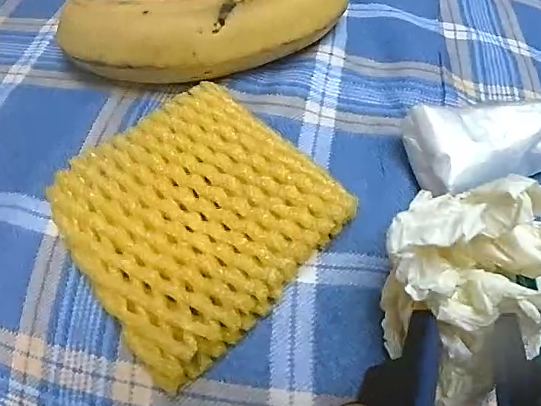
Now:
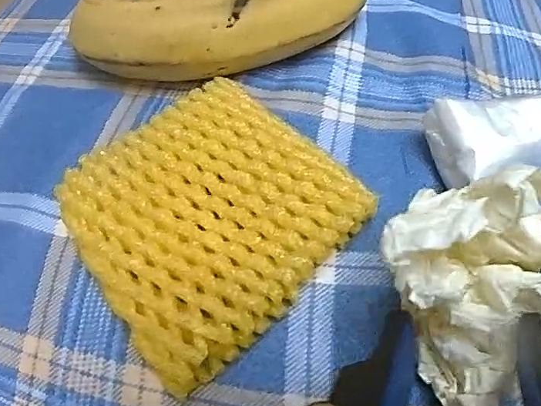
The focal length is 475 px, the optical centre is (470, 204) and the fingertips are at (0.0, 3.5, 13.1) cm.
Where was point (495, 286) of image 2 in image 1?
[480, 290]
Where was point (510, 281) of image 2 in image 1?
[494, 287]
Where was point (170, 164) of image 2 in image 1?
[159, 167]
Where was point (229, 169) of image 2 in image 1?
[215, 172]
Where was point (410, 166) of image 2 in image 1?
[387, 169]
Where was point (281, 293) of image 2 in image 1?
[266, 291]
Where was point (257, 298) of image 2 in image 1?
[243, 297]
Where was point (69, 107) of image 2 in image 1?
[57, 107]
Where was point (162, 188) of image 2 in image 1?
[151, 190]
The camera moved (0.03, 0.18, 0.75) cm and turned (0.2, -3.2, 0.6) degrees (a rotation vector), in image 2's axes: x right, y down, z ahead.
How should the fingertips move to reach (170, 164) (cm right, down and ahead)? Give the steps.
Same point in image 1: (159, 167)
Lens distortion: too large to triangulate
Depth ≈ 12.1 cm
Right of the camera ≈ -9.0 cm
Down from the camera ≈ -1.2 cm
Offset = (right, down, depth) - fingertips = (-9.0, -1.2, 12.1) - (0.0, 3.5, 13.1) = (-9.0, -4.7, -1.0) cm
Between the fingers? no
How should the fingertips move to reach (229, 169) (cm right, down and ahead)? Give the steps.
Same point in image 1: (215, 172)
Lens distortion: too large to triangulate
Depth ≈ 12.8 cm
Right of the camera ≈ -7.2 cm
Down from the camera ≈ -1.1 cm
Offset = (right, down, depth) - fingertips = (-7.2, -1.1, 12.8) - (0.0, 3.5, 13.1) = (-7.2, -4.6, -0.3) cm
Between the fingers? no
